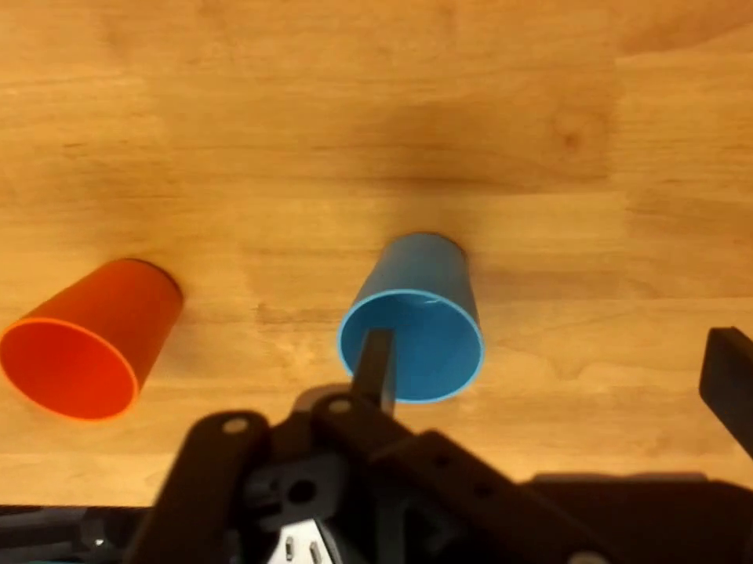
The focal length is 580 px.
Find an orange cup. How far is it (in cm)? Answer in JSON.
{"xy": [77, 351], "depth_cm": 36.9}
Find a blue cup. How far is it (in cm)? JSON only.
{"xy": [433, 330], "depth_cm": 36.9}
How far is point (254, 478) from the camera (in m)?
0.10
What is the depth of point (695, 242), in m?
0.36
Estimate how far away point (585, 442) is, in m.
0.46
